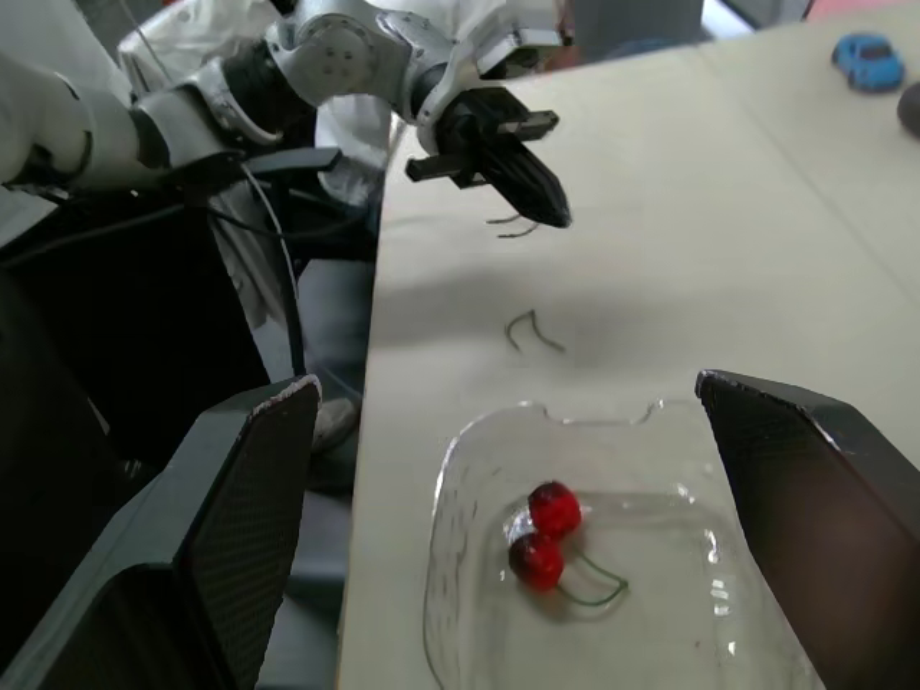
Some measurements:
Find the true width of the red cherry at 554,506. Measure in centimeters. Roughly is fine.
about 3 centimeters
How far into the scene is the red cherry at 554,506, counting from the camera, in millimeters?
about 317 millimeters
